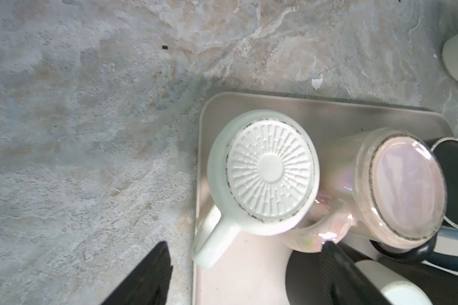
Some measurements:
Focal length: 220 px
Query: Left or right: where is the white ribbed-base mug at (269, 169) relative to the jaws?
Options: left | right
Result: right
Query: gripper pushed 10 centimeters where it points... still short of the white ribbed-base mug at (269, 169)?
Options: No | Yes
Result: No
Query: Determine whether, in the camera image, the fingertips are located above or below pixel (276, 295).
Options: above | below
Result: above
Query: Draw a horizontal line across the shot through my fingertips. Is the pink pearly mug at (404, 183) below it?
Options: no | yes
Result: no
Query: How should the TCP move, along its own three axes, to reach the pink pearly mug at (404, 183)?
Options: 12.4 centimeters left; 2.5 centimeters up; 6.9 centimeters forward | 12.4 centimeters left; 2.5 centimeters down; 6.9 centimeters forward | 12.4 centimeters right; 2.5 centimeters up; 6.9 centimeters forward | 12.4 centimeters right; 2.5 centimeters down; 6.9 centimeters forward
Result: 12.4 centimeters right; 2.5 centimeters down; 6.9 centimeters forward
